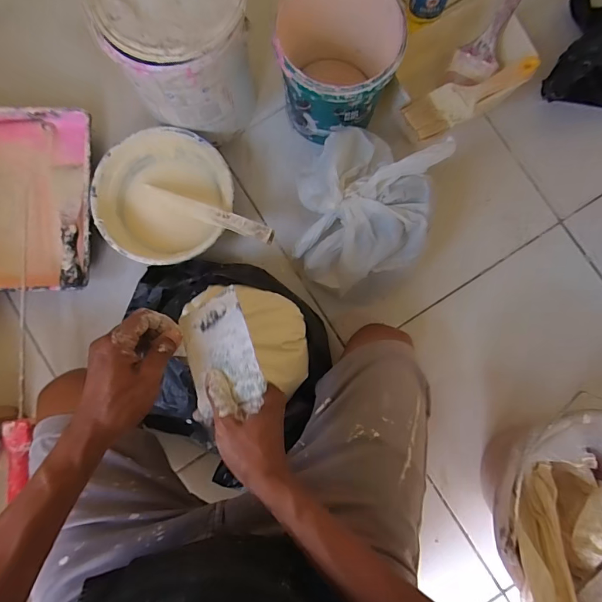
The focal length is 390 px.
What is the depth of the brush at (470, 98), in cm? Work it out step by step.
Edge pixels: (407, 126), (539, 57)
Physical size across the line of sight ≈ 20.8 cm
Size in the image = √((539 − 407)² + (126 − 57)²) = 149 px
Distance = focal length × physical size ÷ size in the image = 390 × 20.8 ÷ 149 = 54.4 cm
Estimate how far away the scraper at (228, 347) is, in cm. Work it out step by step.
Edge pixels: (212, 297), (240, 418)
Physical size across the line of sight ≈ 12.0 cm
Size in the image = √((240 − 212)² + (418 − 297)²) = 124 px
Distance = focal length × physical size ÷ size in the image = 390 × 12.0 ÷ 124 = 37.7 cm
